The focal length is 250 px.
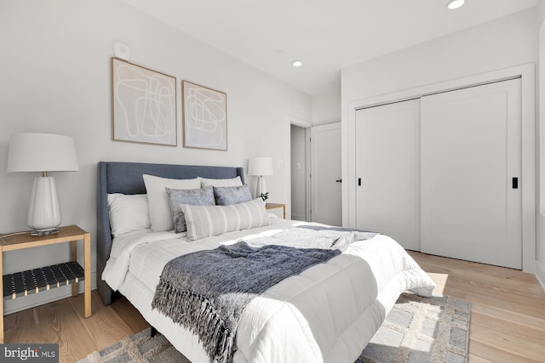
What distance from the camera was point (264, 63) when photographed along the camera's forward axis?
3.67 metres

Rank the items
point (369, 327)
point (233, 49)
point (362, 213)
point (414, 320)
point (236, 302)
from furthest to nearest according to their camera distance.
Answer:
point (362, 213), point (233, 49), point (414, 320), point (369, 327), point (236, 302)

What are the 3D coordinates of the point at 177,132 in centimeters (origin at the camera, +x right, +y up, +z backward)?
(-108, 56, -283)

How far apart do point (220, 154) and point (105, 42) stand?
162cm

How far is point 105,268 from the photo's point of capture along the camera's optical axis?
75.9 inches

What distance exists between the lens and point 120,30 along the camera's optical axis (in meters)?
2.38

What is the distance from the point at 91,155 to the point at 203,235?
130 cm

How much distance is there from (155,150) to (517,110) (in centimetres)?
388

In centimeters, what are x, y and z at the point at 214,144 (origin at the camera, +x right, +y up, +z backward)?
(-75, 48, -320)

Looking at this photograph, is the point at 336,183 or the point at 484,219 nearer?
the point at 484,219

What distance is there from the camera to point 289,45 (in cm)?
320

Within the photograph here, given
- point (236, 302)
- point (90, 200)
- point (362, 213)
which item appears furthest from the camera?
point (362, 213)

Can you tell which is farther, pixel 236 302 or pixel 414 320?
pixel 414 320

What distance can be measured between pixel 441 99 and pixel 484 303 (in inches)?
91.8

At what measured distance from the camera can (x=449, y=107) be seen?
3.07 metres

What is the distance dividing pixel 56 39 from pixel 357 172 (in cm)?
373

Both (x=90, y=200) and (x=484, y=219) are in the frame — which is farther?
(x=484, y=219)

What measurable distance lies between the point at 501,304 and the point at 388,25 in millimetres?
2919

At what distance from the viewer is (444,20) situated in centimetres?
274

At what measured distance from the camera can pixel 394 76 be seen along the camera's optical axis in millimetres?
3441

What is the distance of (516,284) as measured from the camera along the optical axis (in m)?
2.36

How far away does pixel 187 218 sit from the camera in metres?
1.92

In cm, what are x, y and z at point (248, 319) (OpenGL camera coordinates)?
(-9, -51, -92)
